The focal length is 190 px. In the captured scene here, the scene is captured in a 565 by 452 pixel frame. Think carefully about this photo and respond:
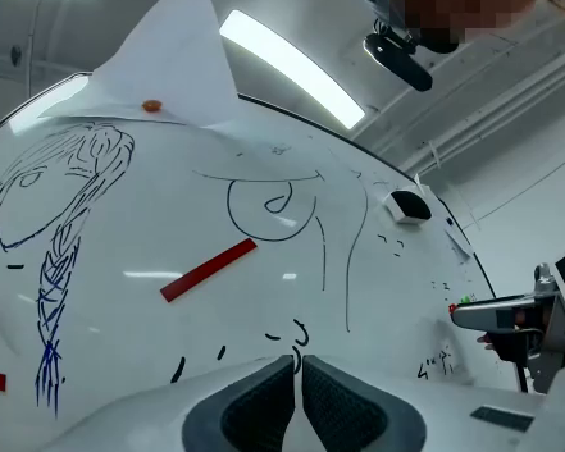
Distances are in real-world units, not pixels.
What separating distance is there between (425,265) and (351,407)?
0.975ft

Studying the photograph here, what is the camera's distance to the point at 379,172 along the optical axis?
1.453 feet

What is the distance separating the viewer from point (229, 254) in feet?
0.476

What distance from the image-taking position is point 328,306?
0.485 ft

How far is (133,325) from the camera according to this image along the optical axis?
0.088 meters

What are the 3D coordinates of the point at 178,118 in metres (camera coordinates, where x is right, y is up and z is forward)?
(-0.144, 0.155, 0.246)

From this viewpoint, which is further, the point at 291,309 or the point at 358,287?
the point at 358,287

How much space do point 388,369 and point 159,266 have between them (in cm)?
20.4

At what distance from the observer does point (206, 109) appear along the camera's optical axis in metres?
0.248

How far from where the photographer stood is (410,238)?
0.296 m

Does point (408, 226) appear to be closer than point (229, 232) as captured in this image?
No

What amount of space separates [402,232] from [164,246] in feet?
1.096

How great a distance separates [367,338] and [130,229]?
211 mm

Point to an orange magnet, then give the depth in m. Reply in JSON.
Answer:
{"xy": [151, 104], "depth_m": 0.236}

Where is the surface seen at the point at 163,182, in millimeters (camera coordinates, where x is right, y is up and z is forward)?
(-109, 43, 165)

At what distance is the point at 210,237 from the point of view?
0.486 ft

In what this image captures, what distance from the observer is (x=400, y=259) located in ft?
0.791

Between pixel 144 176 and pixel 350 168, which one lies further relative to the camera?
pixel 350 168
